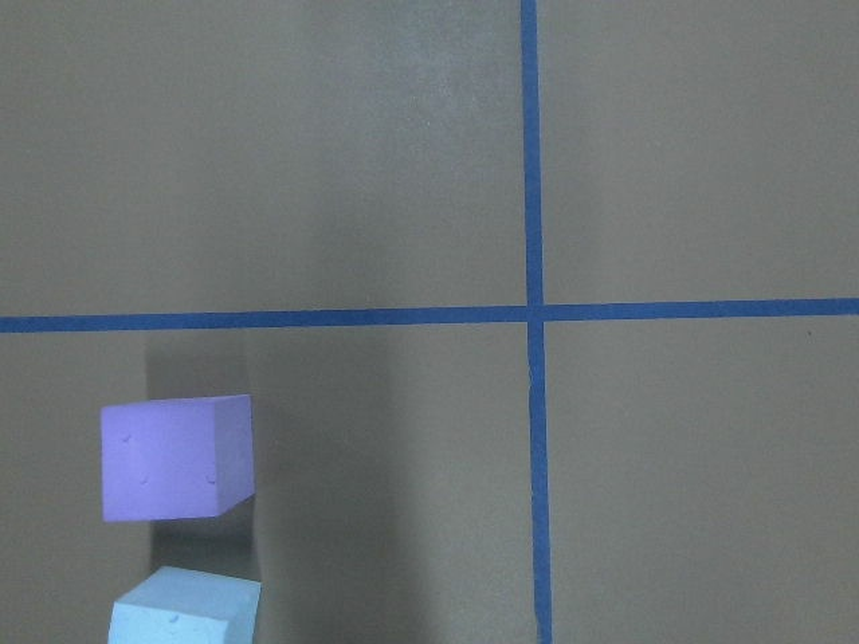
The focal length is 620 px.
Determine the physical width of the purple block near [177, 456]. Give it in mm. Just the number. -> 79
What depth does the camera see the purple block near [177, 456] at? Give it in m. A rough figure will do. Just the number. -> 0.32
